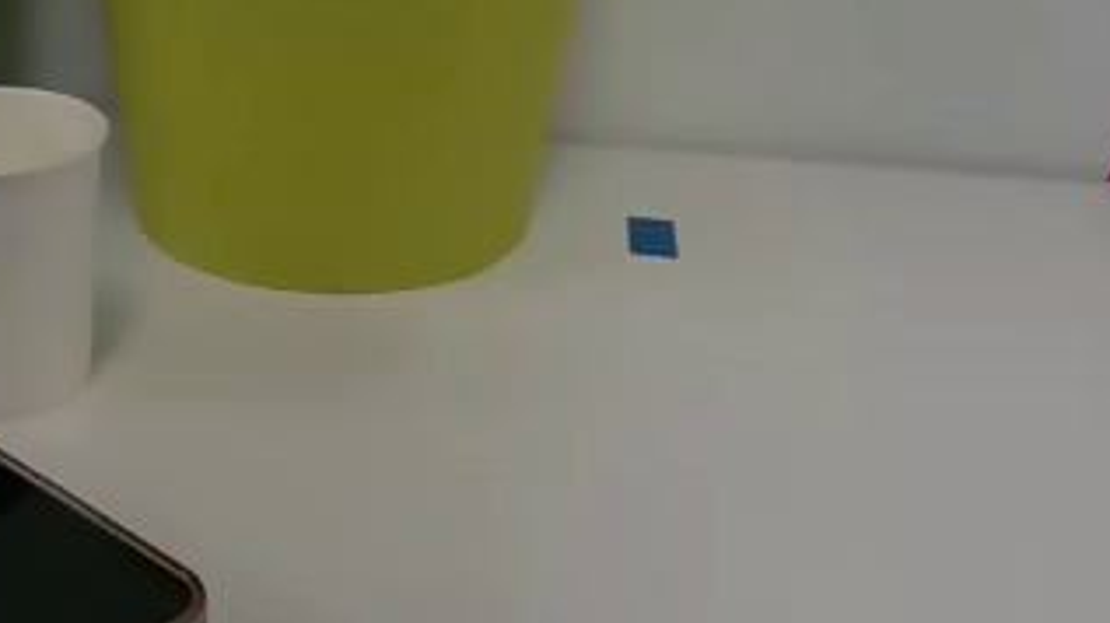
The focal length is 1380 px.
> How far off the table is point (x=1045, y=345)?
It's 0.0 centimeters up.
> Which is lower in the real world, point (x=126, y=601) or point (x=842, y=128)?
Point (x=842, y=128) is lower.
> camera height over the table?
The camera is at 22.0 centimeters.
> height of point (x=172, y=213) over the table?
Its height is 1.9 centimeters.
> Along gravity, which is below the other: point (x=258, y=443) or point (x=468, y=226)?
Point (x=258, y=443) is lower.
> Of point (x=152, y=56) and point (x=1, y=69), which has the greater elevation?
Point (x=152, y=56) is higher.
